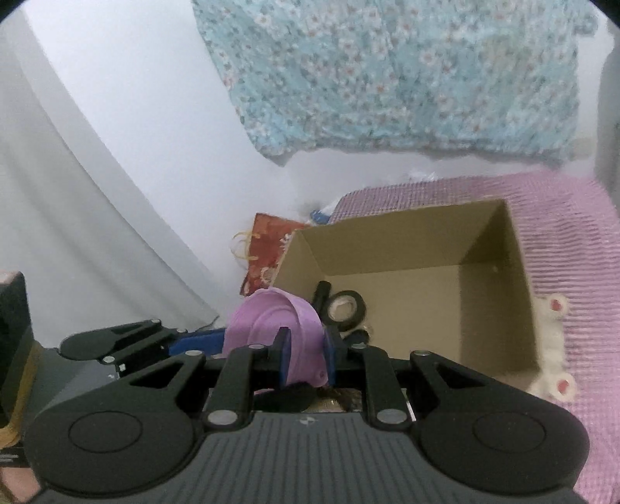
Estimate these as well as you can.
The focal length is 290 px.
[request] What depth does the camera see the spot at 464,232 at in cm?
[reply] 32.6 centimeters from the camera.
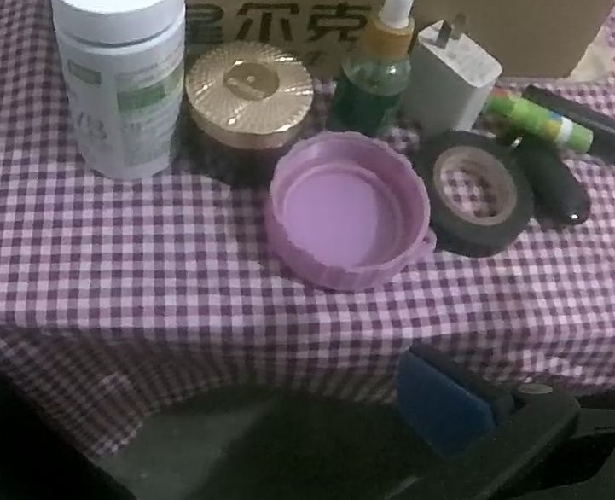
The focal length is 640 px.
[request] What depth does the camera see the spot at 449,240 at in cm?
[reply] 28.7 centimeters from the camera.
